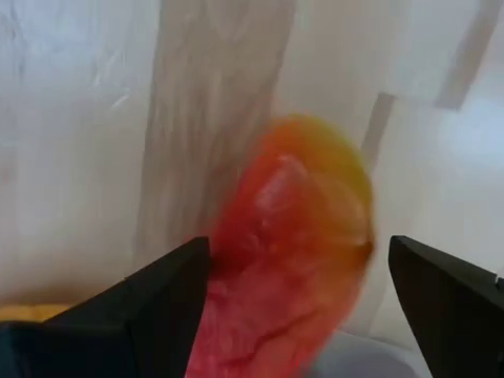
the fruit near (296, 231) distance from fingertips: 0.9 centimetres
